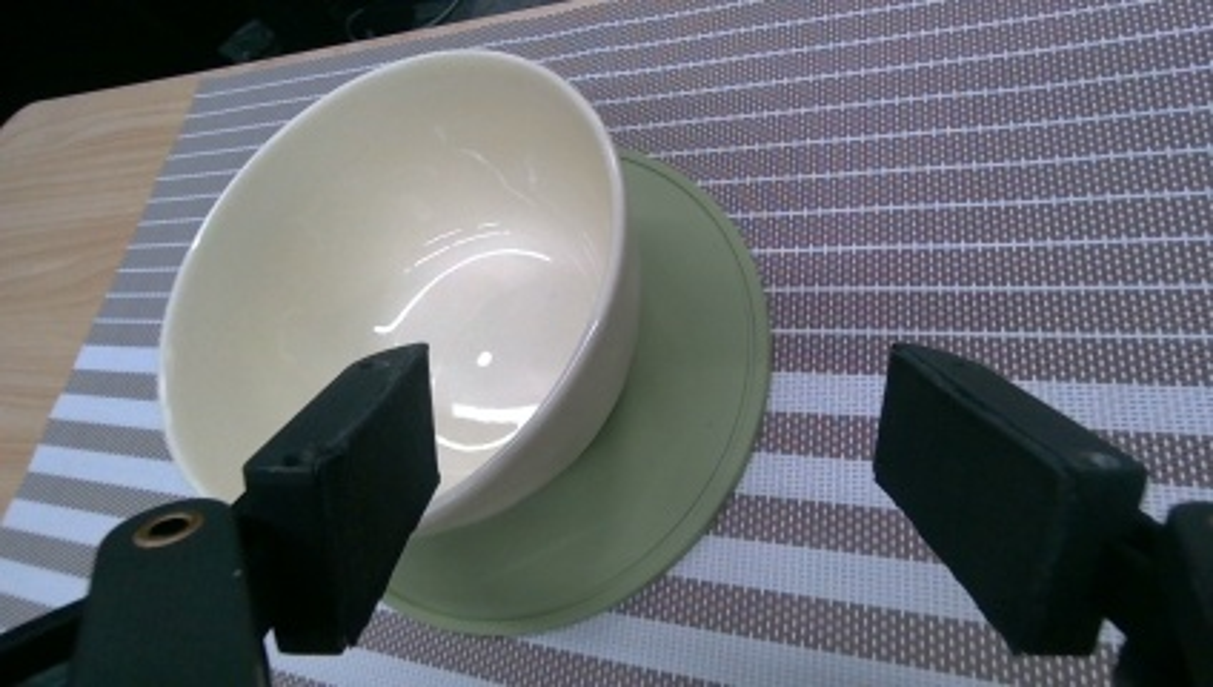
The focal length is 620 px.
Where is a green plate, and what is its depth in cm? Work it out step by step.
Position in the image: (519, 573)
Edge pixels: (507, 633), (731, 224)
Apparent span = √((731 − 507)² + (633 − 224)²) = 466 px
Actual span ≈ 13.3 cm
Distance = focal length × actual span / apparent span = 620 × 13.3 / 466 = 17.7 cm
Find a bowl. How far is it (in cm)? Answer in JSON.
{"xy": [416, 221], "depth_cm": 20.2}
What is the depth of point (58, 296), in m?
0.30
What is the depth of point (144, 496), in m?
0.23
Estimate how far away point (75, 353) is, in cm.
28.1
